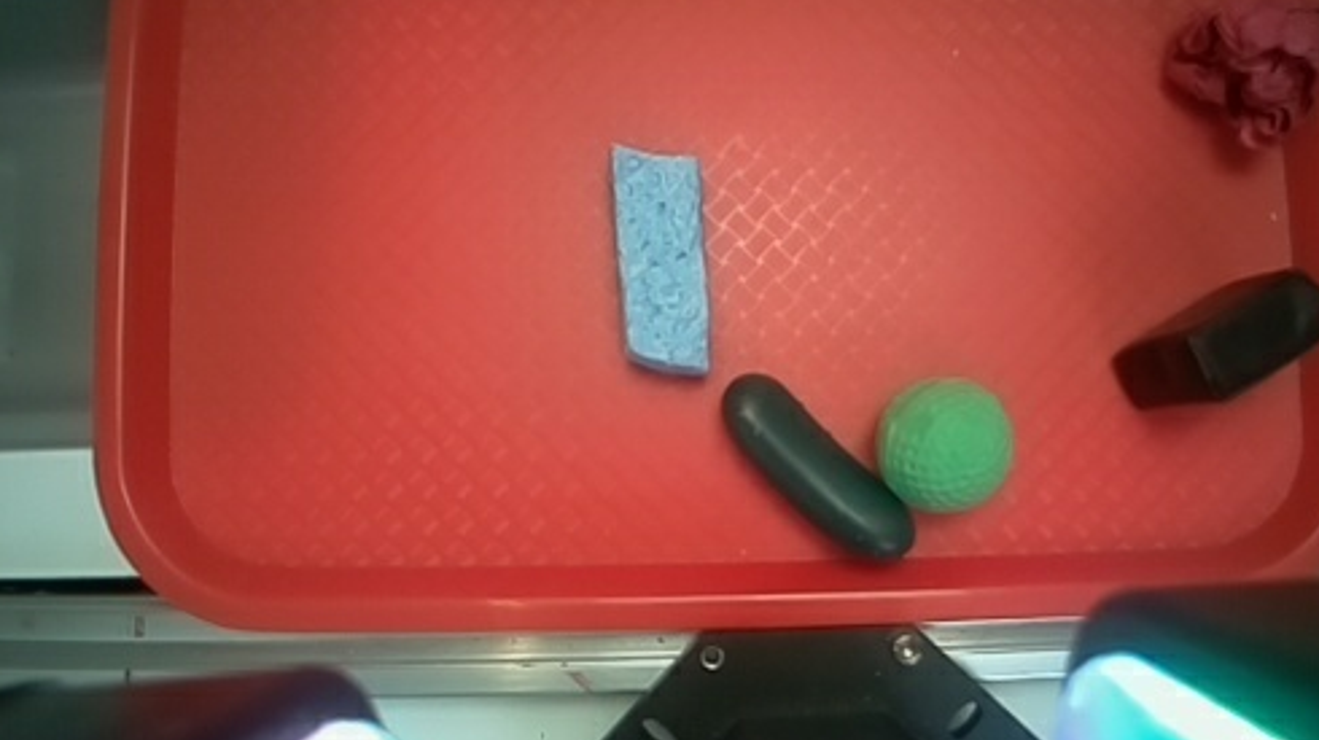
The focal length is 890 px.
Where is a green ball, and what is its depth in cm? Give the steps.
Location: (948, 448)
Edges: (878, 448), (1013, 448)
Size in pixels = 1013 - 878 = 135 px
Actual size ≈ 4.0 cm
Depth = focal length × actual size / size in pixels = 890 × 4.0 / 135 = 26.4 cm
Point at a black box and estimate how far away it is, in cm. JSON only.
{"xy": [1226, 337], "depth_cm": 25.4}
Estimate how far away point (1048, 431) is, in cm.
29.3
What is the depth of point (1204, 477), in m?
0.294
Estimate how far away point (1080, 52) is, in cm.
30.4
